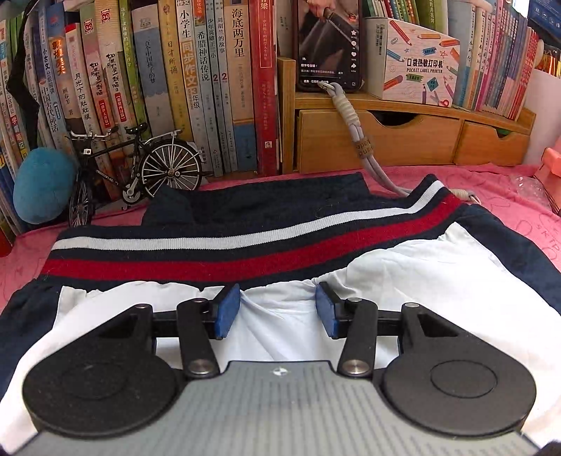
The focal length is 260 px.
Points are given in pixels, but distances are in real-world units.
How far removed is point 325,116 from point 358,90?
0.218ft

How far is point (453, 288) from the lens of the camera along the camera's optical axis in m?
0.108

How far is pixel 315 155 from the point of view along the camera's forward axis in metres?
0.258

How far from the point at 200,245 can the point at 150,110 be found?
17.6 cm

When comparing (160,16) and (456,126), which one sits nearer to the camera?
(160,16)

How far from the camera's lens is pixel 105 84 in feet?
0.608

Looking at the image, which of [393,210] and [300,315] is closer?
[300,315]

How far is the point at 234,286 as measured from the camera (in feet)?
0.417

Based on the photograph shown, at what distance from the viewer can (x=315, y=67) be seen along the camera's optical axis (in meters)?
0.230

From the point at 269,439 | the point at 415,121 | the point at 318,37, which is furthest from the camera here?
the point at 415,121

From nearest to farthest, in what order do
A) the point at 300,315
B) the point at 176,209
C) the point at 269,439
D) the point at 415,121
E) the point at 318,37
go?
the point at 269,439 < the point at 300,315 < the point at 176,209 < the point at 318,37 < the point at 415,121

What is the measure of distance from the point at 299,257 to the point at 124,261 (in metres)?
0.108

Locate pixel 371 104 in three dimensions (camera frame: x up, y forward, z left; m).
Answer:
(0.127, 0.238, -0.095)

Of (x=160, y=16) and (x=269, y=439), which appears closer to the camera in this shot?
(x=269, y=439)

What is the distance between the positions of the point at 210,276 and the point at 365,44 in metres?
0.277

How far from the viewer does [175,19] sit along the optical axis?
17.4 cm

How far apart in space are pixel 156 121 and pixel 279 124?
0.130 m

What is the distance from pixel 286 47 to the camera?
0.704 feet

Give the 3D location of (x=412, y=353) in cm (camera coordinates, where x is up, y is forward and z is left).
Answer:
(-3.6, 6.1, -3.8)

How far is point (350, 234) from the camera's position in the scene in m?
0.159

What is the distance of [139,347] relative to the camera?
0.064 metres

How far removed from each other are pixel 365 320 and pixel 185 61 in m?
0.260

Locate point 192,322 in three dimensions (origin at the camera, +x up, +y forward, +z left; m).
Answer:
(-0.033, 0.082, 0.030)
